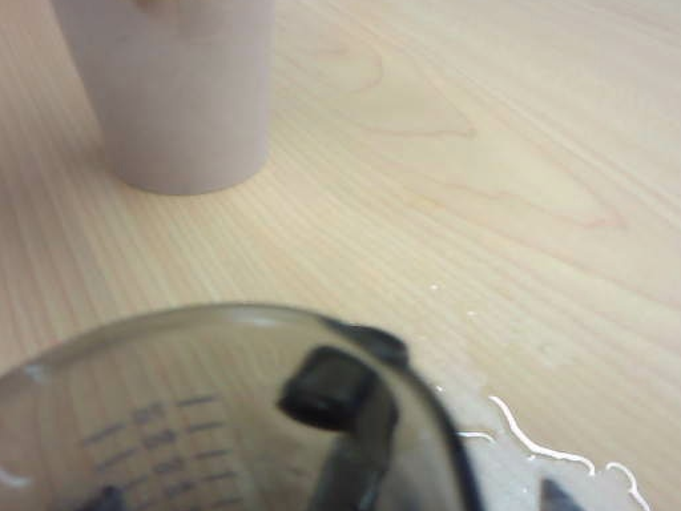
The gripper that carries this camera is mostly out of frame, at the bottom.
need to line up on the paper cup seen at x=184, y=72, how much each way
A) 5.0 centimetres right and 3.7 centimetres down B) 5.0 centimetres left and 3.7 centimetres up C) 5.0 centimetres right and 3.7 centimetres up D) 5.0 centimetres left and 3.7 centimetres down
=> B) 5.0 centimetres left and 3.7 centimetres up
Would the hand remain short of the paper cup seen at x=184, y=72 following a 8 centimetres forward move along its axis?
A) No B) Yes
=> B) Yes
